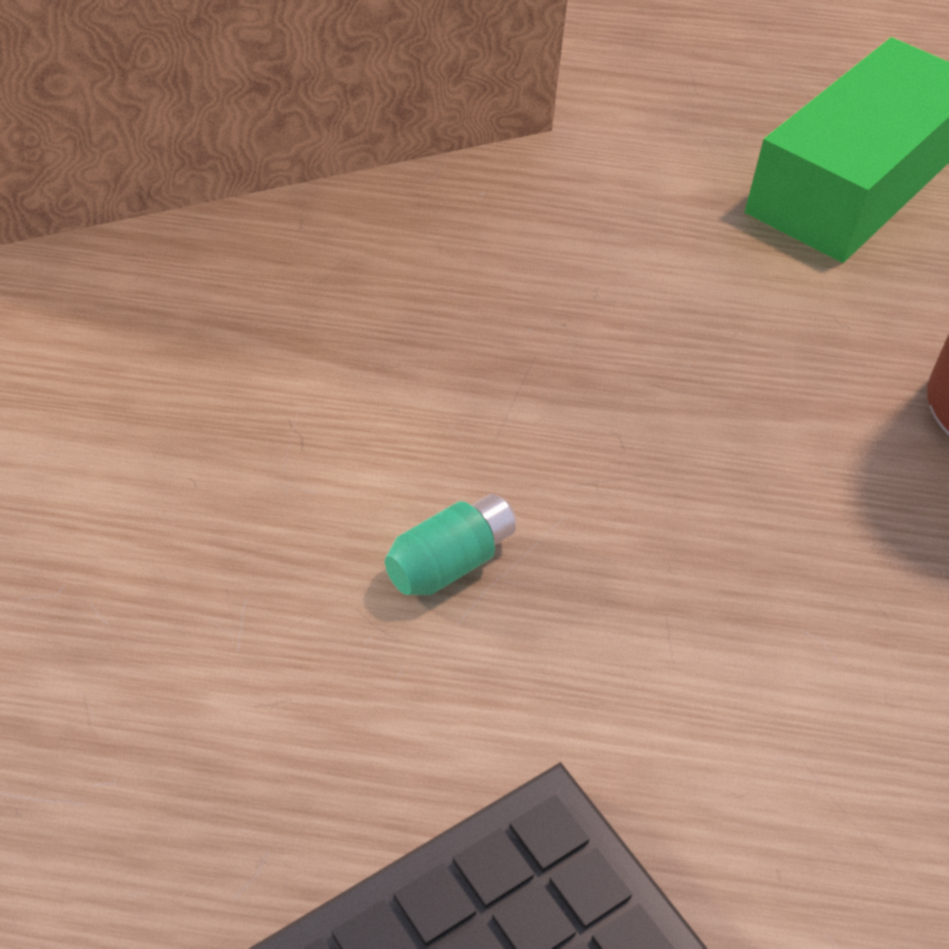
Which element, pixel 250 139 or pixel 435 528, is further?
pixel 250 139

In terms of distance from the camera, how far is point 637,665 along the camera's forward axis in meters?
0.429

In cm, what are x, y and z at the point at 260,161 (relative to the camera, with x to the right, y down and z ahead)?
(-9.1, -13.3, 56.8)

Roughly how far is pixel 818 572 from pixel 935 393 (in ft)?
0.311

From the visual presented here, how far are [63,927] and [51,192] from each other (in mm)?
300

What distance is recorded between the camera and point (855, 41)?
2.262 feet

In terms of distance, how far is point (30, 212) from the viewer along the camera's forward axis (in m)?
0.541

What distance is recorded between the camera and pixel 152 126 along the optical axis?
53.5cm

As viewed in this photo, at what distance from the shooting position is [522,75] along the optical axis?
59.1 cm

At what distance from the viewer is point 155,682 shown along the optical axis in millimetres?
415

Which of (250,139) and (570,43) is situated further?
(570,43)

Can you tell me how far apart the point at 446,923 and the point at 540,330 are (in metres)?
0.253

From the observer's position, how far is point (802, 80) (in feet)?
2.173

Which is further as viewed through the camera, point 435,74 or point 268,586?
point 435,74

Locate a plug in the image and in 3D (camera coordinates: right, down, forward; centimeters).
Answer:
(449, 545), at (-0.8, 2.3, 43.1)

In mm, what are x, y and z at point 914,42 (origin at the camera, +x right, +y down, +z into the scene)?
(228, -224, 692)

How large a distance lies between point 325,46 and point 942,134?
271mm

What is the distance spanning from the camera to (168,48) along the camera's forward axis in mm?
513
